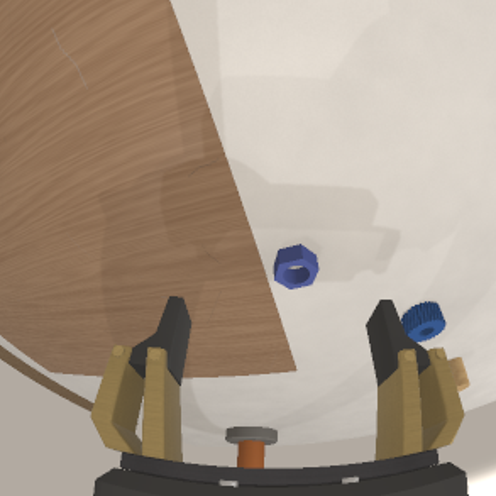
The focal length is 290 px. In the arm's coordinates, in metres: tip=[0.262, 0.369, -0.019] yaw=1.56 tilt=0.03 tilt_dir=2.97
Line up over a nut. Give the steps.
Nut: pixel (295, 275)
Spot straight below the gripper: (280, 278)
Offset right in the picture ≈ 0.008 m
Offset up in the picture ≈ -0.003 m
Picture right, in the arm's axes = (cos(yaw), sin(yaw)) = (cos(1.56), sin(1.56)) = (0.011, 1.000)
Picture up, in the arm's axes = (-sin(yaw), cos(yaw)) = (-1.000, 0.011)
Move = offset right * picture right + offset up * picture up = 0.008 * (0.011, 1.000) + (-0.003) * (-1.000, 0.011) = (0.003, 0.008) m
Goal = tip + move = (0.262, 0.369) + (0.003, 0.008) = (0.265, 0.377) m
Distance to move = sqrt(0.003^2 + 0.008^2) = 0.009 m
Lined up before moving (within 0.02 m)? 0.009 < 0.02, so yes
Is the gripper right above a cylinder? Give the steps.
Cylinder: pixel (459, 373)
Spot straight below the gripper: (280, 278)
Offset right in the picture ≈ 0.193 m
Offset up in the picture ≈ -0.131 m
Picture right, in the arm's axes = (cos(yaw), sin(yaw)) = (cos(1.56), sin(1.56)) = (0.011, 1.000)
Picture up, in the arm's axes = (-sin(yaw), cos(yaw)) = (-1.000, 0.011)
Move = offset right * picture right + offset up * picture up = 0.193 * (0.011, 1.000) + (-0.131) * (-1.000, 0.011) = (0.133, 0.192) m
Goal = tip + move = (0.262, 0.369) + (0.133, 0.192) = (0.395, 0.561) m
Distance to move = sqrt(0.133^2 + 0.192^2) = 0.234 m
Lined up (within 0.02 m)? 0.234 >= 0.02, so no
